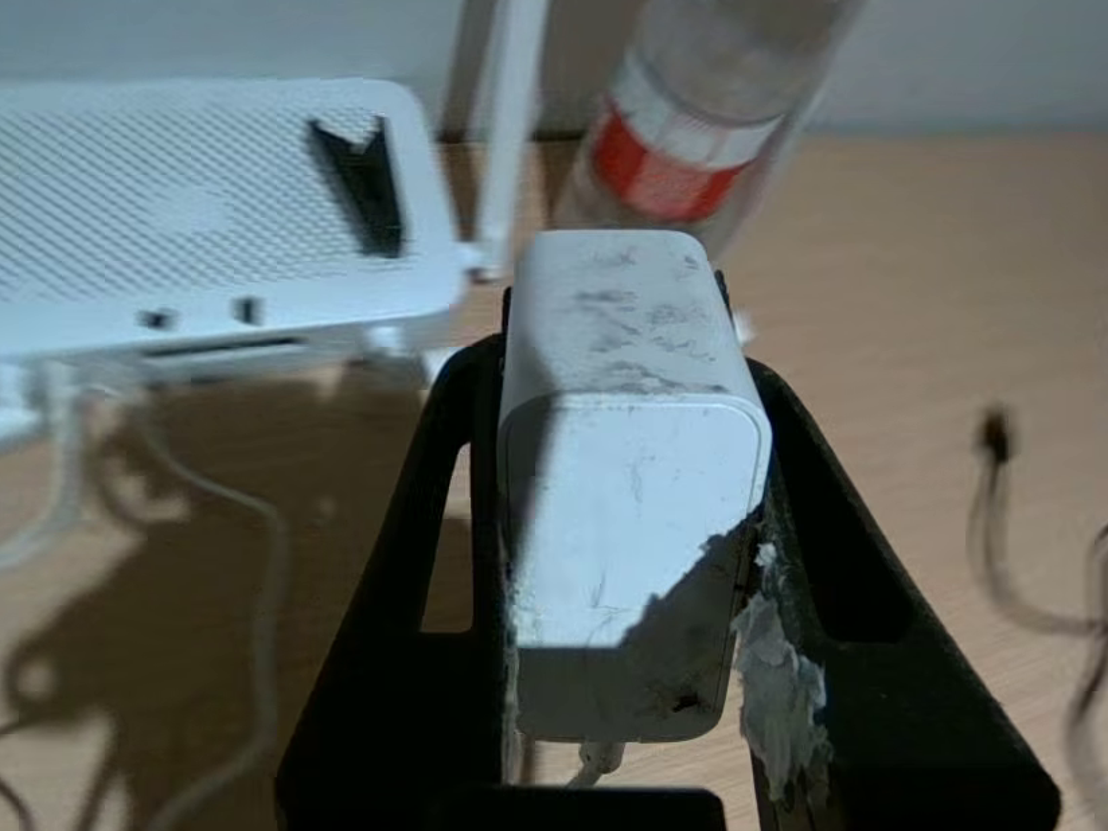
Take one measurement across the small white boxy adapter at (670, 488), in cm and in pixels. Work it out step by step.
Real size ≈ 2.9 cm
Edge pixels: (500, 488), (765, 488)
Size in the image = 765 - 500 = 265 px
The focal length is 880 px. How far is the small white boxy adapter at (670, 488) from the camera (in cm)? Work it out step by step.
Depth = focal length · real size / size in the image = 880 · 2.9 / 265 = 9.6 cm
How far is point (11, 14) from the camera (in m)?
0.305
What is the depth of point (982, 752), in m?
0.068
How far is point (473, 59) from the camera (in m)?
0.369
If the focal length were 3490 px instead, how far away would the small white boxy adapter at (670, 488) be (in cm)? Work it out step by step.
Depth = focal length · real size / size in the image = 3490 · 2.9 / 265 = 38.2 cm
